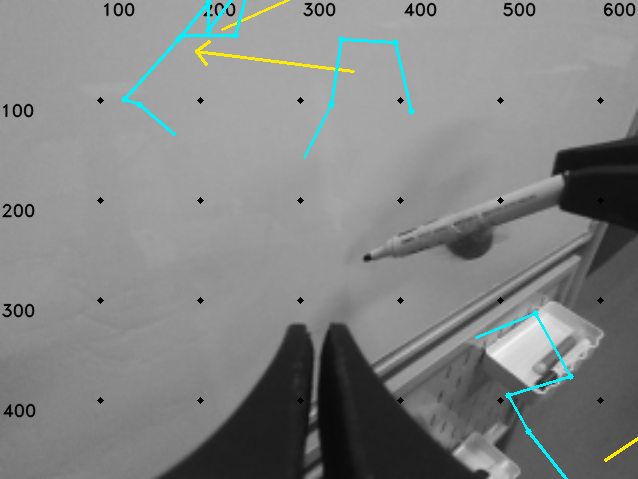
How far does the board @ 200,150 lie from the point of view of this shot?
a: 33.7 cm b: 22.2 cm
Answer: b
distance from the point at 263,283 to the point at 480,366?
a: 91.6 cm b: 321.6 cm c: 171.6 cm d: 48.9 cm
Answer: d
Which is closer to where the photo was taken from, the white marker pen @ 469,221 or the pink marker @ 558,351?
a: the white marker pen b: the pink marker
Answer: a
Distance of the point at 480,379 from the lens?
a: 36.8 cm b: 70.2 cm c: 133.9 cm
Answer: b
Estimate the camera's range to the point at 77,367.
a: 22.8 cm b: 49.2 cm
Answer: a
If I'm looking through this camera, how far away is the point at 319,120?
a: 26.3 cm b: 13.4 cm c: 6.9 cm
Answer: a
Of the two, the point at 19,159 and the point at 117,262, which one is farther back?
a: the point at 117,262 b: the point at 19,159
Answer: a
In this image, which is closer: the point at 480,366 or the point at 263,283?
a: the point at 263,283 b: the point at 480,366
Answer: a
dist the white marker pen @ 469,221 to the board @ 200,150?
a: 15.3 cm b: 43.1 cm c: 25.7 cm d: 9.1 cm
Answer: a
